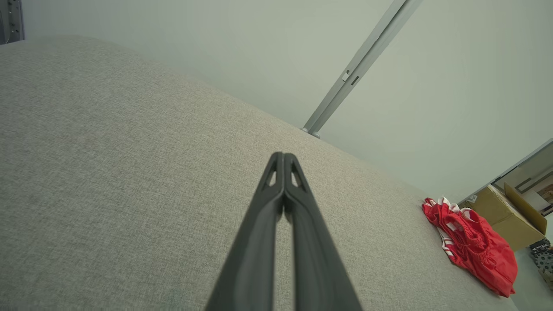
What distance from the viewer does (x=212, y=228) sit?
19.2cm

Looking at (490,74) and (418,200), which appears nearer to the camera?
(418,200)

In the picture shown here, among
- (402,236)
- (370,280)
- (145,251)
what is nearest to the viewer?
(145,251)

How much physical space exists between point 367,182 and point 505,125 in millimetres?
751

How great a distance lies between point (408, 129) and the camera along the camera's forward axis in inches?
30.00

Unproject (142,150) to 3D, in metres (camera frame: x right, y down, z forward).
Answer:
(-0.134, 0.001, 0.210)

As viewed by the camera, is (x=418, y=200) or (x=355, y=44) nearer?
(x=418, y=200)

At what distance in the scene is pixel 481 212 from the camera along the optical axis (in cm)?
92.5

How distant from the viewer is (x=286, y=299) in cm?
18.3

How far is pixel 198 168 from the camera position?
0.752 ft

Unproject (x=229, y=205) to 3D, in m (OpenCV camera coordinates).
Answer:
(-0.048, 0.058, 0.216)

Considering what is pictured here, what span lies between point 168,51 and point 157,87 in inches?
13.47

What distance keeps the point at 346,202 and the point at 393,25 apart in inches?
21.41

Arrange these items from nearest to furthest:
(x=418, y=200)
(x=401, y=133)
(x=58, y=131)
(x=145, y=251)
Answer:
(x=145, y=251)
(x=58, y=131)
(x=418, y=200)
(x=401, y=133)

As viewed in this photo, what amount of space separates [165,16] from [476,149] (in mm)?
1141

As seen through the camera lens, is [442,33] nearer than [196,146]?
No

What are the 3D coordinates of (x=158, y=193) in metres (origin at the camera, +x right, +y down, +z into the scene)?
(-0.106, 0.040, 0.189)

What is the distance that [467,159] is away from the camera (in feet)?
2.700

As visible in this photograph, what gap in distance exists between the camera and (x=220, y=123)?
0.309m

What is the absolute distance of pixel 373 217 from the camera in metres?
0.329

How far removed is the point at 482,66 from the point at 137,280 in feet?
3.120

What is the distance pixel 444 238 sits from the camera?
391 mm

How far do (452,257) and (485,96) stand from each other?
2.053 ft
